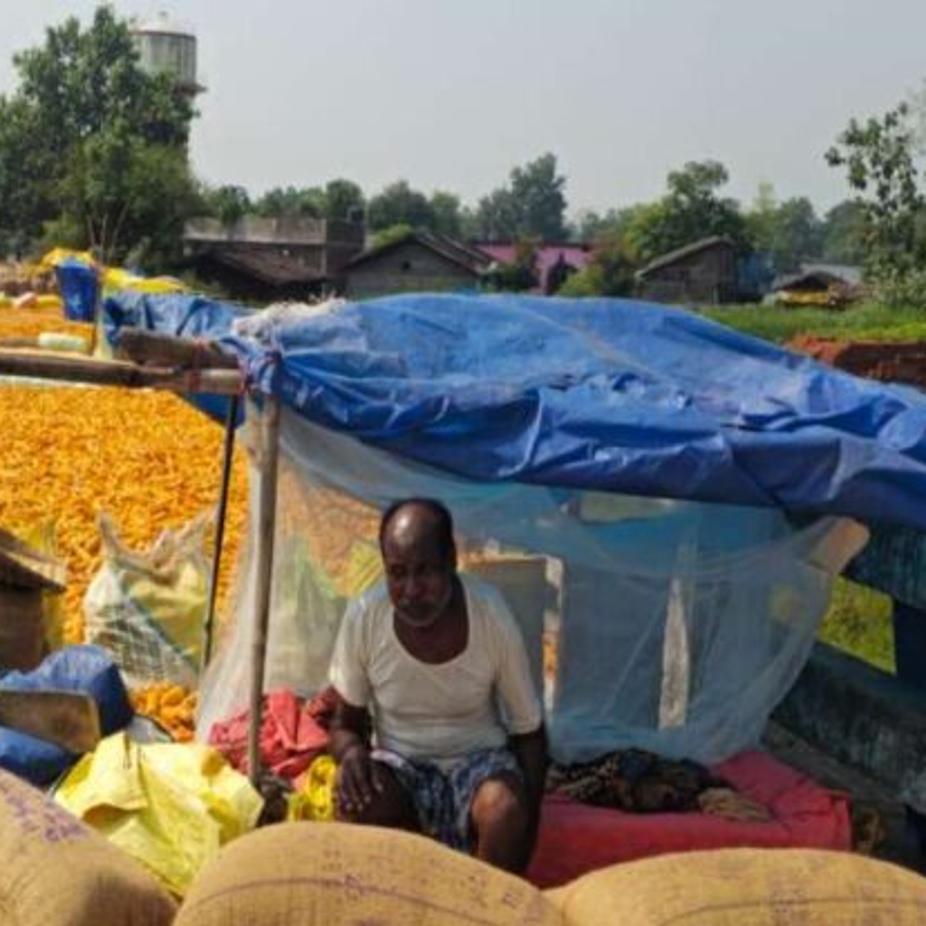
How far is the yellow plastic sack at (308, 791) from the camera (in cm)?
478.9
